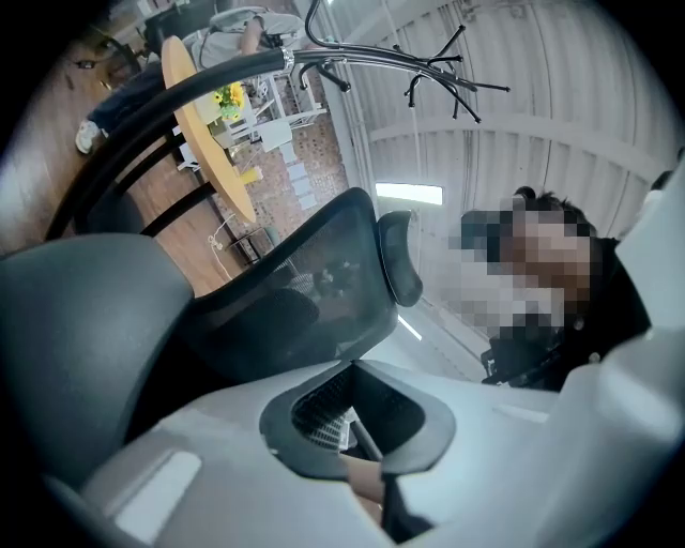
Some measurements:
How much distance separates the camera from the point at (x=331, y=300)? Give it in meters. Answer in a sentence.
That's 0.40 m.
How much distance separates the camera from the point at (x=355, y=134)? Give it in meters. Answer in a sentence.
That's 2.15 m.
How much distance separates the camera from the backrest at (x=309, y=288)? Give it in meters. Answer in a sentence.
That's 0.35 m.
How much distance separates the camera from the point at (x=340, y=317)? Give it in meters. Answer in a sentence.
That's 0.43 m.
